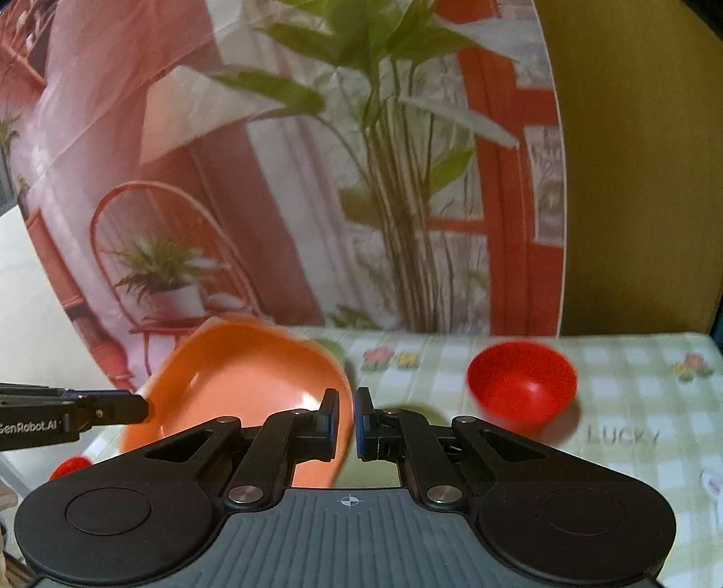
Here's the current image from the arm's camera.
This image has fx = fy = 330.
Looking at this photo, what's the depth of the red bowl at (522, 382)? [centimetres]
Approximately 34.3 centimetres
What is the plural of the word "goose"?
The plural of "goose" is "geese".
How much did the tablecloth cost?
I can't tell the tablecloth's price from the photo.
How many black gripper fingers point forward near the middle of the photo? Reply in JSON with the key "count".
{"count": 2}
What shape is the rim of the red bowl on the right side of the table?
Its rim is round.
